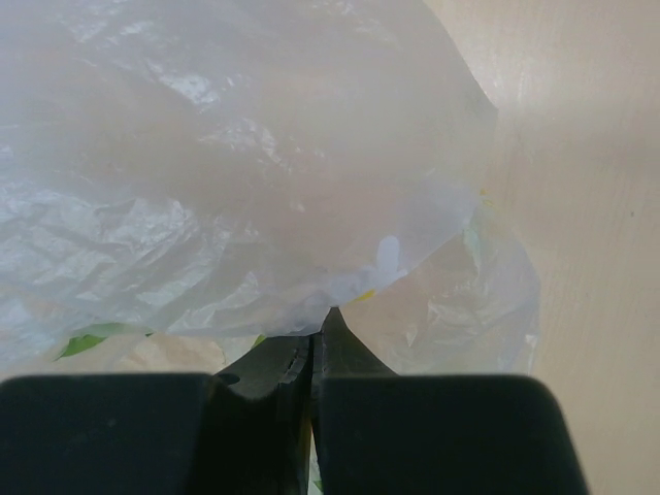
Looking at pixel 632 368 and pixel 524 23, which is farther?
pixel 632 368

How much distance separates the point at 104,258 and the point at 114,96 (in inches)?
2.53

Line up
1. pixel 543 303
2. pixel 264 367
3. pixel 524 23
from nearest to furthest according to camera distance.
1. pixel 264 367
2. pixel 524 23
3. pixel 543 303

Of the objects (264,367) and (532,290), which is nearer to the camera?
(264,367)

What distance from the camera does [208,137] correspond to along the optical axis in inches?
6.37

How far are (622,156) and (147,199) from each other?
0.653 ft

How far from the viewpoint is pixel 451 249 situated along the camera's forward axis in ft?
0.621

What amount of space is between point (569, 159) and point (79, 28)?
207 mm

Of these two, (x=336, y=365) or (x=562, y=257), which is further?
(x=562, y=257)

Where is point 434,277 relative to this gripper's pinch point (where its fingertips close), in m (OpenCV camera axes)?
(0.053, -0.007, 0.042)

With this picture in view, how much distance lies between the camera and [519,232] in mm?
184

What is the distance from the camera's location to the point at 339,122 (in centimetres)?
16.7

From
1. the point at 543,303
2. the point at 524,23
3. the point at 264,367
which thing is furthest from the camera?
the point at 543,303

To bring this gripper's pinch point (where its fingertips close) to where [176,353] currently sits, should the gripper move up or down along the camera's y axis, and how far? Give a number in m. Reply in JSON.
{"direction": "down", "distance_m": 0.029}

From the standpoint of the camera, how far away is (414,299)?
0.193m

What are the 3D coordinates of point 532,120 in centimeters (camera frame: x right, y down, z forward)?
(8.4, -5.5, 17.0)

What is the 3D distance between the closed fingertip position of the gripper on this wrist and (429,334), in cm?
7.1

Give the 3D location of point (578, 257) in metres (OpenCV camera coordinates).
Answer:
(0.113, 0.003, 0.186)

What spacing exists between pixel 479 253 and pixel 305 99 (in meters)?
0.103

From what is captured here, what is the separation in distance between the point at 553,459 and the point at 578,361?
0.203m

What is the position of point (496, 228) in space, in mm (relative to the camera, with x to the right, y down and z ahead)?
(74, -11, 185)

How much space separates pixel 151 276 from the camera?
0.162 meters

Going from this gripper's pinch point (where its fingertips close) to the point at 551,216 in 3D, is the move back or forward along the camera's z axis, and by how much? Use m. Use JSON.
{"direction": "forward", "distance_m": 0.032}

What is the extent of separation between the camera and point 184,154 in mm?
162

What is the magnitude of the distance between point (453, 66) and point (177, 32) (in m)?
0.110

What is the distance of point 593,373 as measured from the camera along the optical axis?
0.660 ft

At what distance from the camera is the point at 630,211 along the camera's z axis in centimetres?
17.9
